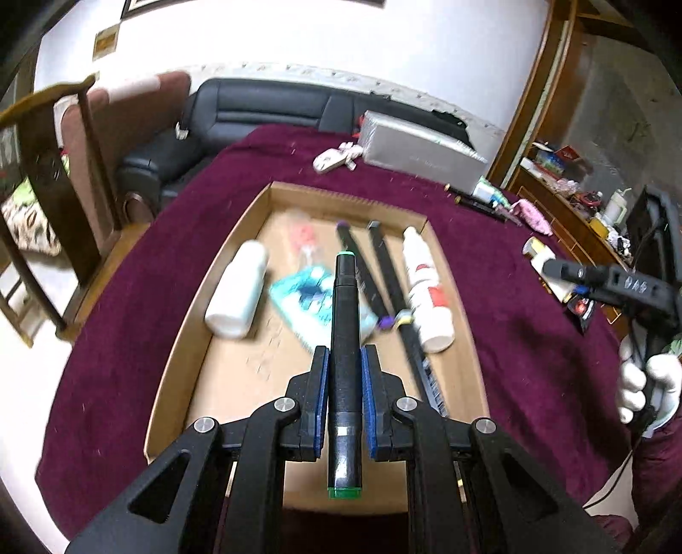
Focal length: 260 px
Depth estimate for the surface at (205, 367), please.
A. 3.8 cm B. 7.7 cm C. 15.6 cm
C.

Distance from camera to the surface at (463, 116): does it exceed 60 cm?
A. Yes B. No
A.

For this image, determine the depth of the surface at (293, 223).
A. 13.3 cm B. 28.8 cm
B.

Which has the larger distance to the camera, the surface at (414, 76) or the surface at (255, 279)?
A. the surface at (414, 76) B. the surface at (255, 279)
A.

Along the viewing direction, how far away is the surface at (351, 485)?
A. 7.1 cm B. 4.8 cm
A.

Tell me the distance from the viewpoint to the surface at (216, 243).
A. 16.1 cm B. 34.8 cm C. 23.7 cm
C.

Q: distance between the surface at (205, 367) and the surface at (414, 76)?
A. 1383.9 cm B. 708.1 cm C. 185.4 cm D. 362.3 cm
C.

